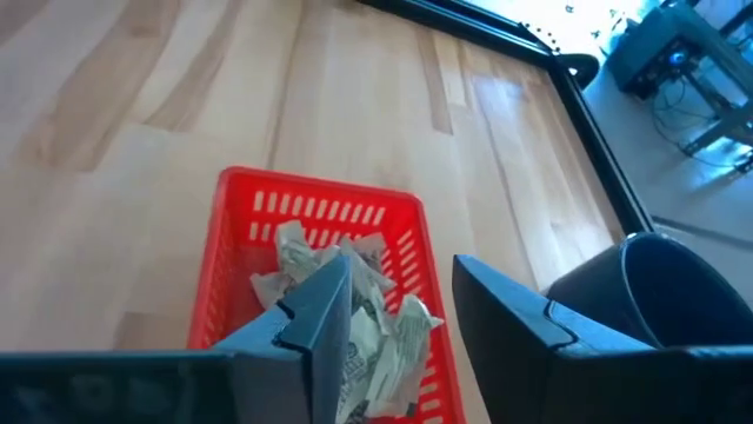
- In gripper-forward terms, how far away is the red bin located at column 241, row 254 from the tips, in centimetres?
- 10.5 centimetres.
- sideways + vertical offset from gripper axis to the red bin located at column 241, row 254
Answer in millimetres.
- Left 89 millimetres and down 48 millimetres.
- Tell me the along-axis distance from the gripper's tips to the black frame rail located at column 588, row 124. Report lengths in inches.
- 14.5 inches.
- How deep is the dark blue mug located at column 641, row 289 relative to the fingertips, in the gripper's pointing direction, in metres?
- 0.128 metres.
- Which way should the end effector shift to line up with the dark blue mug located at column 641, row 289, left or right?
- Right.
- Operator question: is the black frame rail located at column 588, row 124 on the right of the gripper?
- Yes.
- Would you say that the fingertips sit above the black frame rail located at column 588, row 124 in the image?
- No.
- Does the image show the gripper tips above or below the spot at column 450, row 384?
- Above.
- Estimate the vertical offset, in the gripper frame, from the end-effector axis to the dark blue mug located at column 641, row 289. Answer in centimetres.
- Down 8.6 centimetres.
